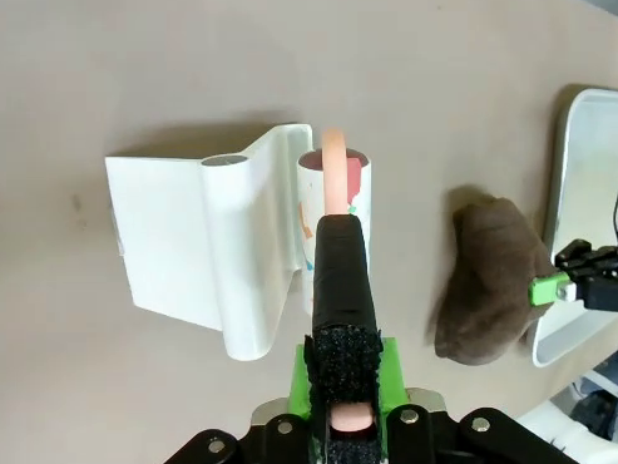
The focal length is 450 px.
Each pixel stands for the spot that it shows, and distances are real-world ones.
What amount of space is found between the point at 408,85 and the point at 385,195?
0.293 ft

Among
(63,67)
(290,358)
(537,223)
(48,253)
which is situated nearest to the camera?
(63,67)

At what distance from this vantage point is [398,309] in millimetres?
408

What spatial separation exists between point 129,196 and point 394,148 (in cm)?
20.2

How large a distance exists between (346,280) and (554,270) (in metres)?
0.297

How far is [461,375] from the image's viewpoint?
19.45 inches

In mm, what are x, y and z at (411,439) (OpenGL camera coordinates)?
(24, -48, -96)

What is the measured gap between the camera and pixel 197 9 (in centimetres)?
25.3

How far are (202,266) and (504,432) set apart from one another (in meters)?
0.186

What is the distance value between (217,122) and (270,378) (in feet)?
0.697

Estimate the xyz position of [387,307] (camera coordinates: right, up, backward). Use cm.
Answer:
(7.1, -6.8, -40.0)

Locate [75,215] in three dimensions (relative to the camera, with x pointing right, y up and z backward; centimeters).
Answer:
(-14.7, 1.2, -26.0)

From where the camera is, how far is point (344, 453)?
5.01 inches

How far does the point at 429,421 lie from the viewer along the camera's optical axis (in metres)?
0.101

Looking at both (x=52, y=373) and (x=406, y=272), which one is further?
(x=406, y=272)

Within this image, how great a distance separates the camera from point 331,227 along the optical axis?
0.617 feet

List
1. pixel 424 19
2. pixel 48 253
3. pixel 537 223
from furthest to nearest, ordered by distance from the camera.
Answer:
pixel 537 223, pixel 424 19, pixel 48 253

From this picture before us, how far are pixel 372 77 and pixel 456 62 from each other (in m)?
0.087

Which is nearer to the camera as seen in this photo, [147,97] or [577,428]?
[147,97]

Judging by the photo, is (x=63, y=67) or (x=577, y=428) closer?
(x=63, y=67)

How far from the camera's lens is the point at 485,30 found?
1.160 feet

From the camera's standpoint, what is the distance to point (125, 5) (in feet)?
0.765

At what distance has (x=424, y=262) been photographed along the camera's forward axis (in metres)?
0.405
